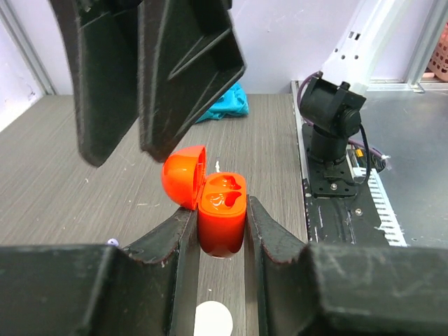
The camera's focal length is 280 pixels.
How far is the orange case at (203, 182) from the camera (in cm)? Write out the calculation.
Physical span: about 4.7 cm
Opposite edges: (182, 150), (241, 242)
Span in pixels = sqrt((241 - 182)^2 + (242 - 150)^2) = 109 px
Depth = focal length * physical span / span in pixels = 280 * 4.7 / 109 = 12.1 cm
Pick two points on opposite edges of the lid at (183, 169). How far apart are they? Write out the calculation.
Physical span: about 2.6 cm
Opposite edges: (183, 148), (183, 206)
Span in pixels = 206 - 148 = 58 px
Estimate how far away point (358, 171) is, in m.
0.48
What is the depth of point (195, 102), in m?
0.14
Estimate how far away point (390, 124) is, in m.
0.57
